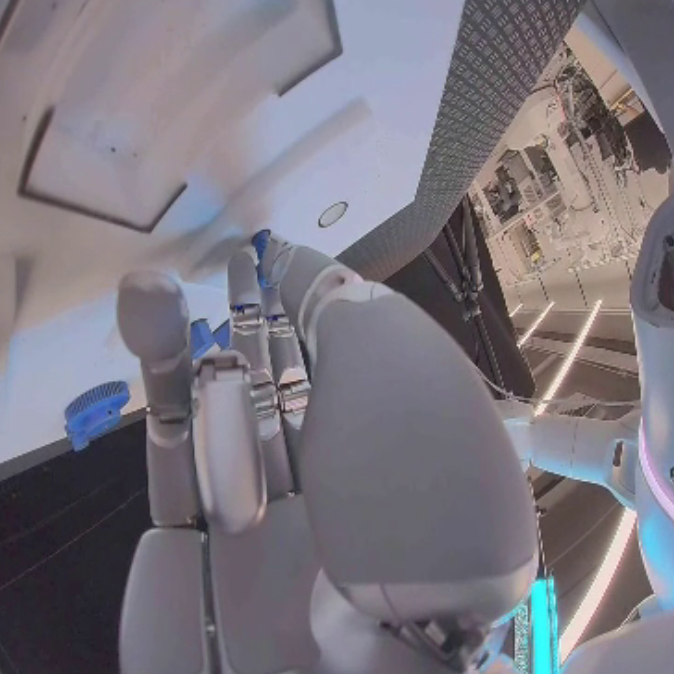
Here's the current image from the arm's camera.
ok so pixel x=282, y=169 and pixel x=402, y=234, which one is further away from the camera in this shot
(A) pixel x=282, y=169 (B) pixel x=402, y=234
(B) pixel x=402, y=234
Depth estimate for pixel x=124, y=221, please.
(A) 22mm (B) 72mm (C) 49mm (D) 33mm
(C) 49mm
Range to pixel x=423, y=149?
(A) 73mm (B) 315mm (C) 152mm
(C) 152mm
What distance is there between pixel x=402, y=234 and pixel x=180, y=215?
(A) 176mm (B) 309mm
(B) 309mm
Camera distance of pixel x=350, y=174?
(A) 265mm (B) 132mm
(B) 132mm
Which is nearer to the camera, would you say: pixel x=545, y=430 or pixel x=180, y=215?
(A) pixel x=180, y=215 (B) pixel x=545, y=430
(A) pixel x=180, y=215
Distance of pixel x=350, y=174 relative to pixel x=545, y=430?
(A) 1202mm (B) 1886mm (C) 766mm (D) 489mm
(D) 489mm
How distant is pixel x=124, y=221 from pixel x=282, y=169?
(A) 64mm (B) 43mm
(A) 64mm
